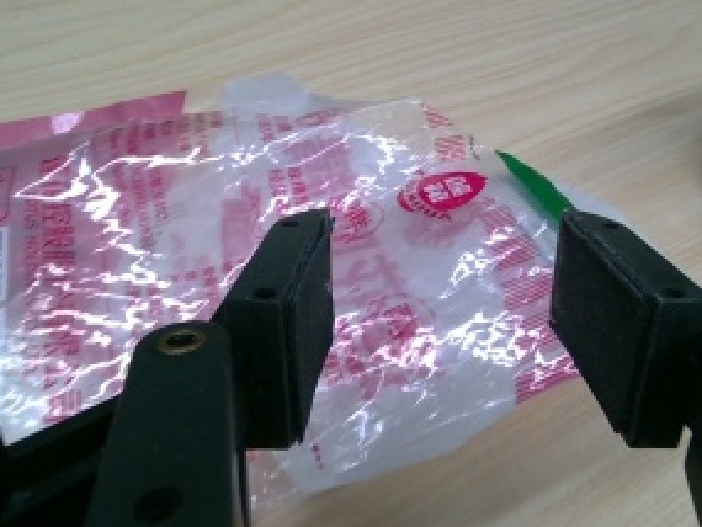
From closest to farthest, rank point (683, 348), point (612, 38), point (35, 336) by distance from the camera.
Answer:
point (683, 348), point (35, 336), point (612, 38)

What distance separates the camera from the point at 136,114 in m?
0.196

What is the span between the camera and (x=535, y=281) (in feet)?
0.481

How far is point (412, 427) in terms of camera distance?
0.398ft

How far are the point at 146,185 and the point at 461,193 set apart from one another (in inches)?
3.90

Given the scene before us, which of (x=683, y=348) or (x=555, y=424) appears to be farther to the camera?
(x=555, y=424)

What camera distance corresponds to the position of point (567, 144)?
222 millimetres

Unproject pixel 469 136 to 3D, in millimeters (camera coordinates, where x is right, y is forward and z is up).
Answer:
(42, 186, 45)

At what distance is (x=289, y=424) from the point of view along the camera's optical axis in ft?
0.276

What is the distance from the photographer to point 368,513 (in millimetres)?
141

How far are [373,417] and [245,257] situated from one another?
6.4 cm

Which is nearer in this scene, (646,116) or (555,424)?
(555,424)

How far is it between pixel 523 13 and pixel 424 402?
0.801 feet

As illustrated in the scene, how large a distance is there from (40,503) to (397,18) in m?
0.269

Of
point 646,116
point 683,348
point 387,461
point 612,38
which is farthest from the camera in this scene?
point 612,38

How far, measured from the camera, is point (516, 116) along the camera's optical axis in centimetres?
23.2

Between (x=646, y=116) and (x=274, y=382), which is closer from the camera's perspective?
(x=274, y=382)

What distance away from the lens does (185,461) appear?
0.187 feet

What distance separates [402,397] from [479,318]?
1.20 inches

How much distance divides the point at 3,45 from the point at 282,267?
239 millimetres

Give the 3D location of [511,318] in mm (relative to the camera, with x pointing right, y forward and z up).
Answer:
(43, 141, -15)

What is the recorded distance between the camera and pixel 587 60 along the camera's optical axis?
0.850ft

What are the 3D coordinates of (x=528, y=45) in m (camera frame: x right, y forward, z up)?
(0.092, 0.265, 0.113)
